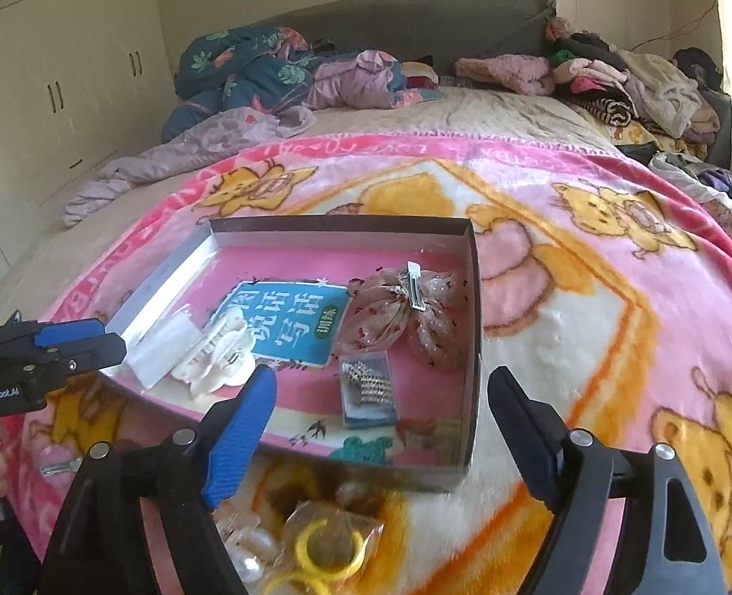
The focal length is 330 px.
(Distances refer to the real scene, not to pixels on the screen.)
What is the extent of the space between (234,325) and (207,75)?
1339 millimetres

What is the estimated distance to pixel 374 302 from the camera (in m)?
0.231

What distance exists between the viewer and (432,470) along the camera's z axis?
13.1cm

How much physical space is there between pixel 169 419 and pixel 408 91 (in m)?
1.266

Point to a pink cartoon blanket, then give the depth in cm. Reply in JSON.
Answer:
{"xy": [624, 309], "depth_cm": 22.0}

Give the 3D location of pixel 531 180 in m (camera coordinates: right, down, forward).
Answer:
(0.252, -0.178, 0.429)

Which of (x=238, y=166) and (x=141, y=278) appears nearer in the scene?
(x=141, y=278)

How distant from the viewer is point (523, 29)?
1176 millimetres

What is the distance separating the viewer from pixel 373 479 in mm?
160

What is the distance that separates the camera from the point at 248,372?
0.734 feet

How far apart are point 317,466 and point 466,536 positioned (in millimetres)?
92

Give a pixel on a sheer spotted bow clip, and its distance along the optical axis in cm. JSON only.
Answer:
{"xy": [412, 309], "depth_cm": 21.9}

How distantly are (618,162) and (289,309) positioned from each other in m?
0.625

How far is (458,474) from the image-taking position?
0.133 m

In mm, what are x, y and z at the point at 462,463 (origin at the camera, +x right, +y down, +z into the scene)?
(44, 78, 133)

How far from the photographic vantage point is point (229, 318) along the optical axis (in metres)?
0.235

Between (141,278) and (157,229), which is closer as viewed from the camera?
(141,278)

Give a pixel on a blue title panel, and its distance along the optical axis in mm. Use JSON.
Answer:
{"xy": [284, 325], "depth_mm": 259}

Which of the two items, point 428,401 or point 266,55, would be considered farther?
point 266,55

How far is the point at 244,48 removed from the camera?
39.26 inches

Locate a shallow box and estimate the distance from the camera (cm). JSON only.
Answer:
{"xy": [473, 309], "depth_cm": 21.5}
